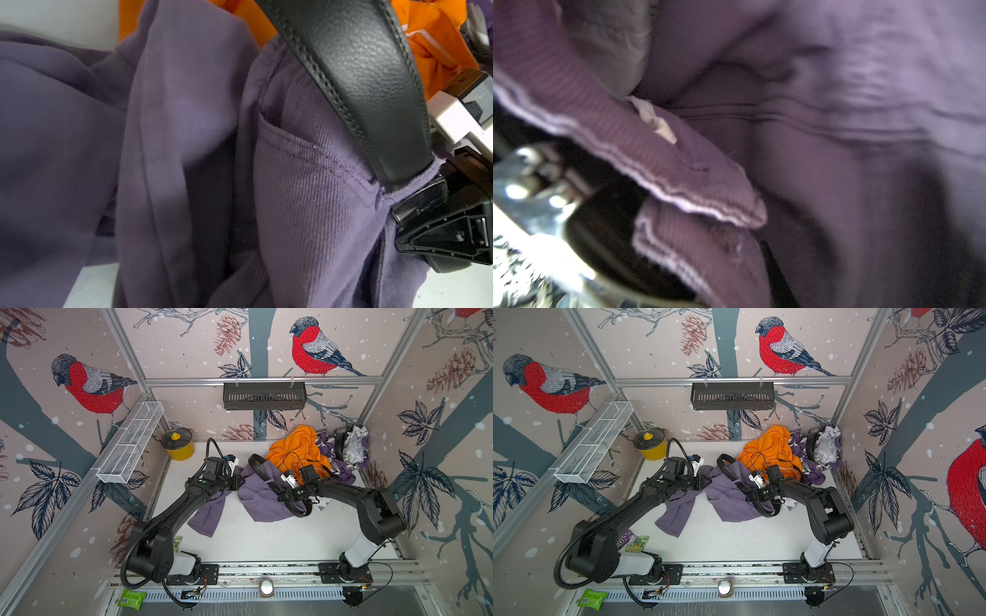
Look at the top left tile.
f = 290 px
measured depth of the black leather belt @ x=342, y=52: 80mm
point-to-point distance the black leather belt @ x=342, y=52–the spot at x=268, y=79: 50mm
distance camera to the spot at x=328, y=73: 82mm
